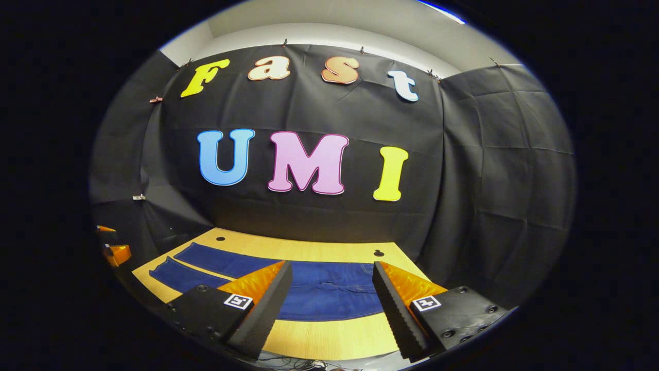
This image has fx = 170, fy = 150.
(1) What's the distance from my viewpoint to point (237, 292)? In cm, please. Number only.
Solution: 7.7
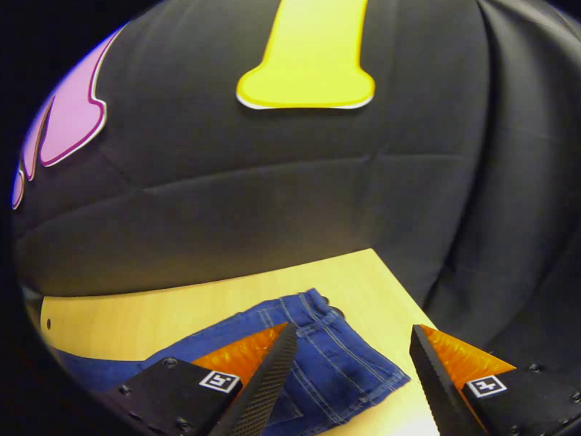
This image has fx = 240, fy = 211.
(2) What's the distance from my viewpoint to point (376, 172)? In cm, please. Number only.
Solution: 25.8
